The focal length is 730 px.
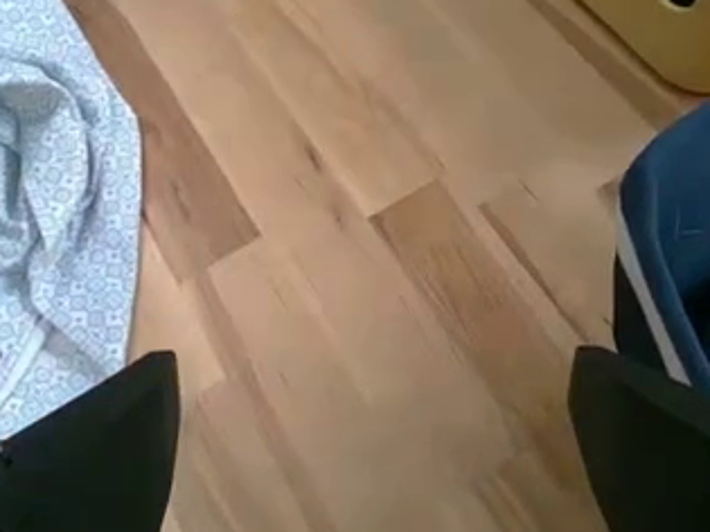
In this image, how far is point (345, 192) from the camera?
1.143ft

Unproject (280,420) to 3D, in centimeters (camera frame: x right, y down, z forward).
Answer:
(-3.2, 6.5, 30.9)

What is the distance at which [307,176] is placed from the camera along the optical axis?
1.158 ft

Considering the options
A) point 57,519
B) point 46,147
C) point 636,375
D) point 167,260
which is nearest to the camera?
point 57,519

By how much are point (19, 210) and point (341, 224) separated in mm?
140

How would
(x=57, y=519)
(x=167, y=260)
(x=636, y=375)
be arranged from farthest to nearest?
(x=167, y=260) > (x=636, y=375) > (x=57, y=519)

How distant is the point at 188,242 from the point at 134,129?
0.197 ft

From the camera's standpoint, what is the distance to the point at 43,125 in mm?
285

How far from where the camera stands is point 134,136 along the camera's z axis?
311mm

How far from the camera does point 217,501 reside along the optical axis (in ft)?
0.978

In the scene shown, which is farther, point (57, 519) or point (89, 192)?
point (89, 192)

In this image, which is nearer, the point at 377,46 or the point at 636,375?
the point at 636,375

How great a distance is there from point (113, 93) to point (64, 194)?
6.3 cm

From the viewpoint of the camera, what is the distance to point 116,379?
0.091m

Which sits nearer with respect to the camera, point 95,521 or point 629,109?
point 95,521

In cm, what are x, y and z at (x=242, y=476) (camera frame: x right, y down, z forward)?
(-4.7, 8.7, 30.1)

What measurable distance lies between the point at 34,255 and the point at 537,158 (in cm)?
22.7

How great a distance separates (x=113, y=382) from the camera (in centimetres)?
9.1

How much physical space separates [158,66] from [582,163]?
0.224 m

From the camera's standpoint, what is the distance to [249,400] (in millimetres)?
313

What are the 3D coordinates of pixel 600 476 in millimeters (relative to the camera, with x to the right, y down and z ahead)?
(32, 28, 98)

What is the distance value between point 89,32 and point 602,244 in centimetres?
29.5

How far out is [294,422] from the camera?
12.15 inches
